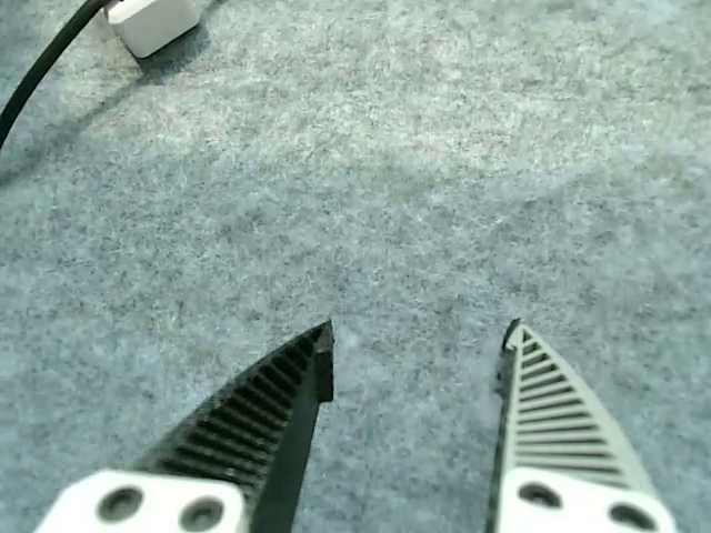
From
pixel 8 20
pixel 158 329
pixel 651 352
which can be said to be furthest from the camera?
pixel 8 20

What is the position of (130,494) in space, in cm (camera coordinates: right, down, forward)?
(-3.4, 3.4, 7.6)

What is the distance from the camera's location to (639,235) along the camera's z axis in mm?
152

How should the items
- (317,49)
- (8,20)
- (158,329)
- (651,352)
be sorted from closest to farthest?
1. (651,352)
2. (158,329)
3. (317,49)
4. (8,20)

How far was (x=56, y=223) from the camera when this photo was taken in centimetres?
18.0

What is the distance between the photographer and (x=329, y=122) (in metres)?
0.18

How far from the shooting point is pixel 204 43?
0.19 metres

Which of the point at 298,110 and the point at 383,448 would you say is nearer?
the point at 383,448

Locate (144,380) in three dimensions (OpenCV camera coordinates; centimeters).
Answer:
(-6.7, 3.6, 15.9)

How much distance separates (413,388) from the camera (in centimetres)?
14.8

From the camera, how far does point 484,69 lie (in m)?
0.17

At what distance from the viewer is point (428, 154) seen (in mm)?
168

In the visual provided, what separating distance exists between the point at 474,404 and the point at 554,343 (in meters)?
0.03

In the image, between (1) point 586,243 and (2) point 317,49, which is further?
(2) point 317,49

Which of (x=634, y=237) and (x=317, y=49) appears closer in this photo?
(x=634, y=237)

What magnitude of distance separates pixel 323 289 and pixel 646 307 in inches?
3.76

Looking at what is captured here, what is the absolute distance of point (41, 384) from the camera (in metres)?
0.16

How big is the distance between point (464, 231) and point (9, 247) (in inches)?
6.28

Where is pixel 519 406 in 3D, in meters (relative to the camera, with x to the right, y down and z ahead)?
(0.031, 0.027, 0.097)

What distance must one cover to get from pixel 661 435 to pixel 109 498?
136mm

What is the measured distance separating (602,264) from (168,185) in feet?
0.48

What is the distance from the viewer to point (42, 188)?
185 mm

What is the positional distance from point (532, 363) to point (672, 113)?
106 millimetres
